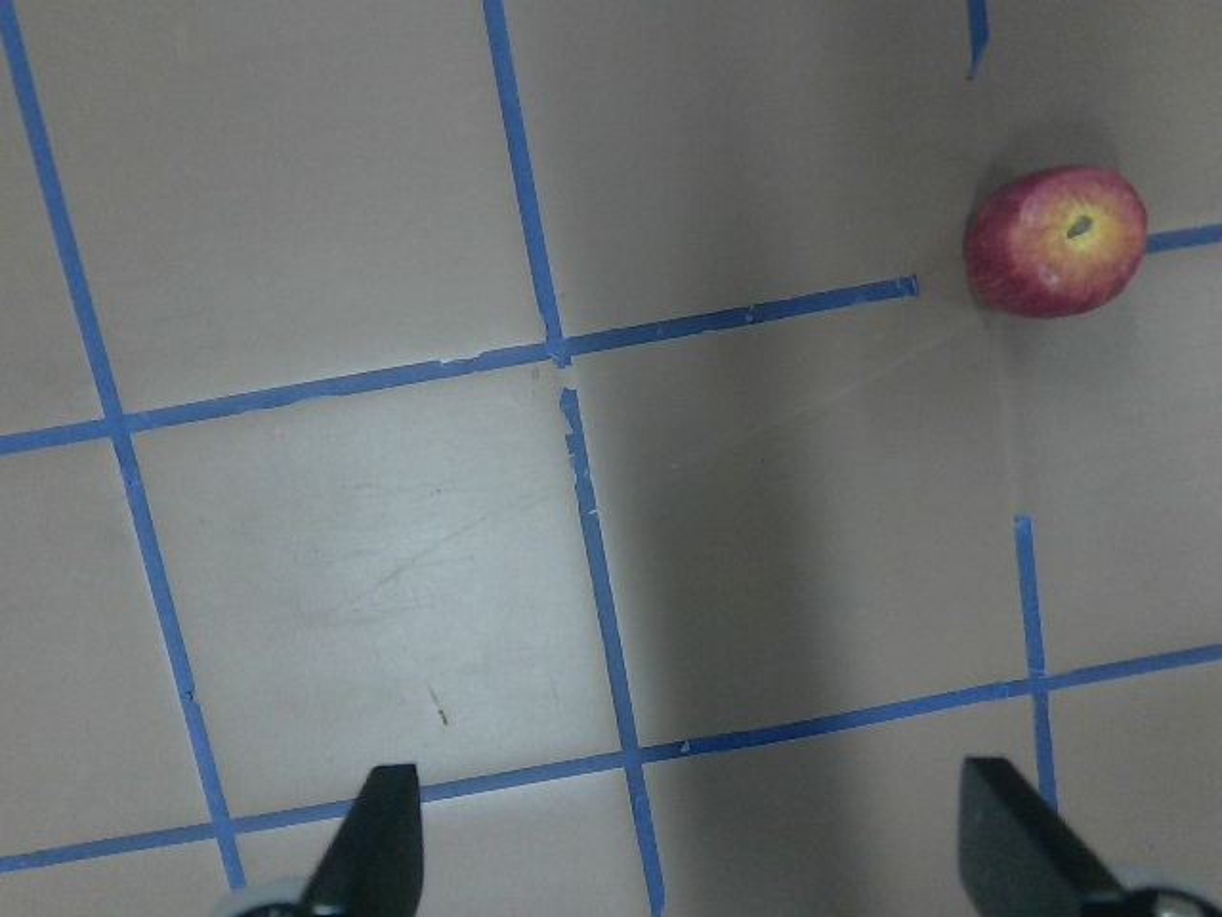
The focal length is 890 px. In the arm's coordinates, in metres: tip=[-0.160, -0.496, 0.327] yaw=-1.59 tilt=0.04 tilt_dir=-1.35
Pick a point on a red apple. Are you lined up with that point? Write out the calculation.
Red apple: pixel (1054, 247)
Going straight down, the gripper lands at: (622, 504)
Gap right in the picture ≈ 0.201 m
Gap up in the picture ≈ 0.126 m
Picture right, in the arm's axes = (cos(yaw), sin(yaw)) = (cos(-1.59), sin(-1.59)) = (-0.019, -1.000)
Picture up, in the arm's axes = (-sin(yaw), cos(yaw)) = (1.000, -0.019)
Move = gap right · picture right + gap up · picture up = 0.201 · (-0.019, -1.000) + 0.126 · (1.000, -0.019) = (0.122, -0.203) m
Goal = tip + move = (-0.160, -0.496) + (0.122, -0.203) = (-0.038, -0.699) m
Distance to move = √(0.122² + (-0.203)²) = 0.237 m
Lined up (within 0.02 m)? 0.237 ≥ 0.02, so no
